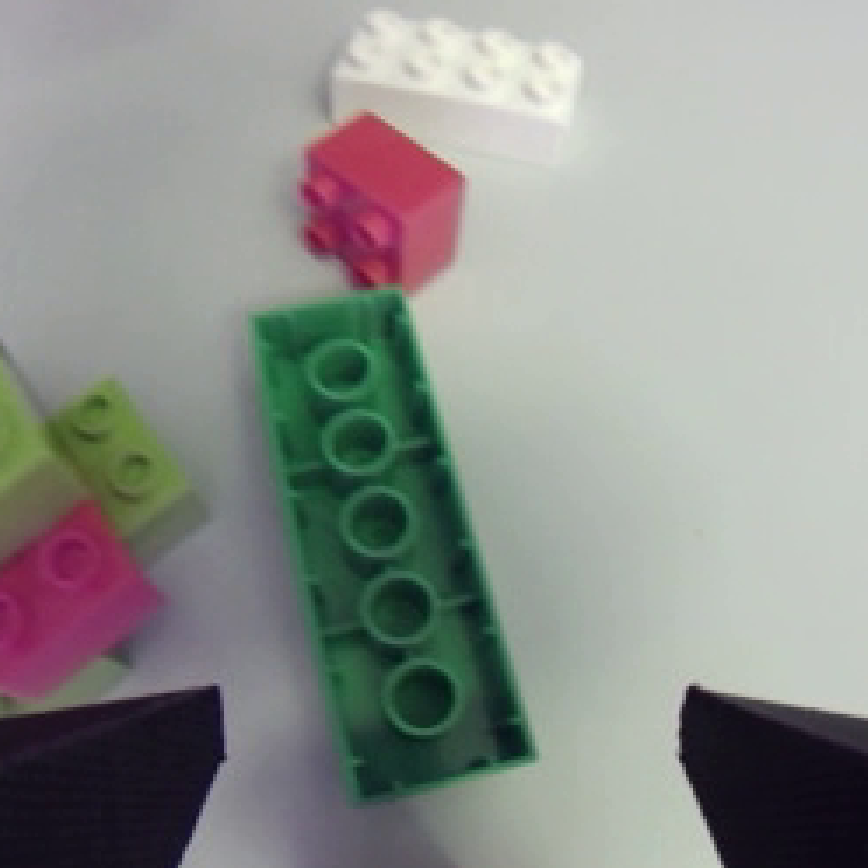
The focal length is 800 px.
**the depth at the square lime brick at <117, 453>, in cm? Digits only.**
14.2

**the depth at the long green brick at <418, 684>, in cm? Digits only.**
13.4

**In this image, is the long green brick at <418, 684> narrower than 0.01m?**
Nope

